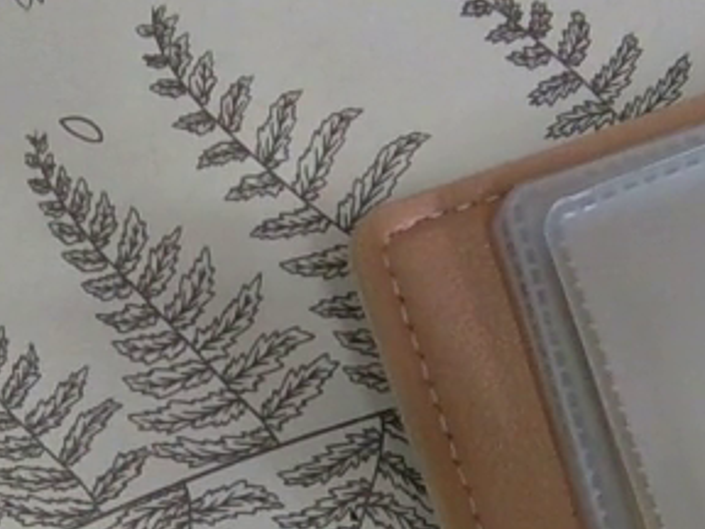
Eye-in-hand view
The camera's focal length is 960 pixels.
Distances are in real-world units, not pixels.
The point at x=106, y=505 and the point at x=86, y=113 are 45mm apart.
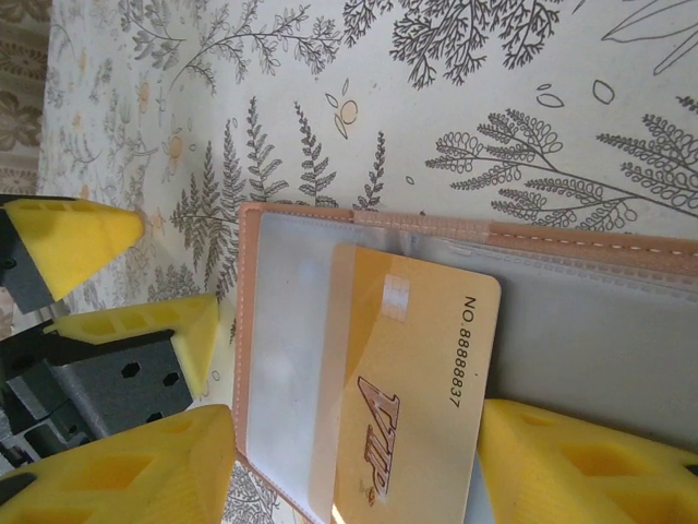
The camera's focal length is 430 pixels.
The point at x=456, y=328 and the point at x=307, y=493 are 88mm apart.
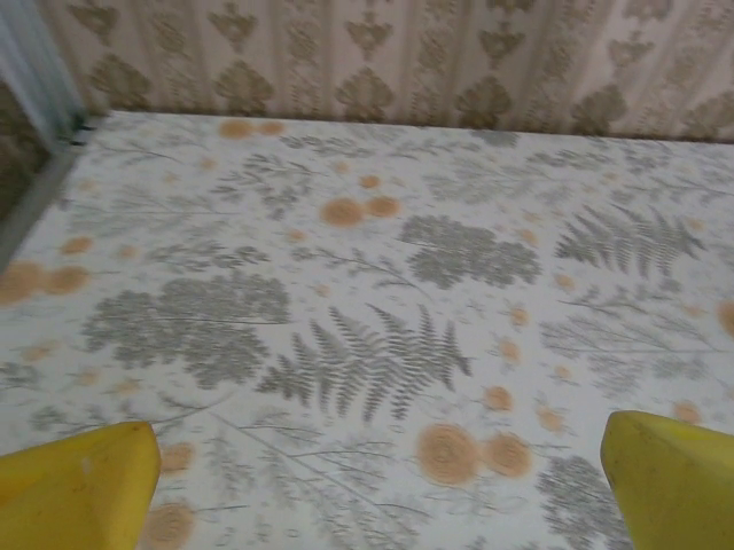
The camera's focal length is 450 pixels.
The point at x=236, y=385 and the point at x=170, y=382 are 47mm apart.
